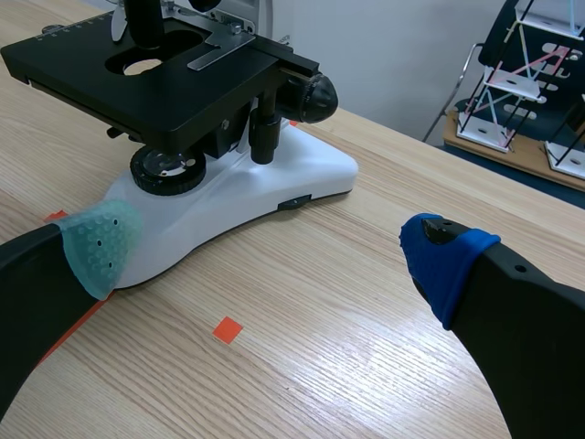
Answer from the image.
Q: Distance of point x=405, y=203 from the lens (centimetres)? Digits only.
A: 44.9
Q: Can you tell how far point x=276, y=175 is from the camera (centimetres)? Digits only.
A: 36.8
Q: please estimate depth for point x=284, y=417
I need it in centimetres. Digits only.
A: 27.1
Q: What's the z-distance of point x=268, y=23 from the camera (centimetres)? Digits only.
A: 29.2
